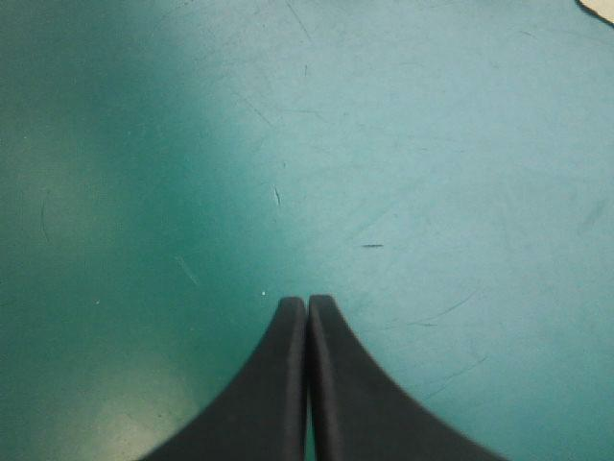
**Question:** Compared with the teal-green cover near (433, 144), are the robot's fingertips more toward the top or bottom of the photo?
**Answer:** bottom

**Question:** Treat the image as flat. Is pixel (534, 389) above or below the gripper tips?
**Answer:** below

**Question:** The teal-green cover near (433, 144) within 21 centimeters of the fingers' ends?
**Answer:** yes

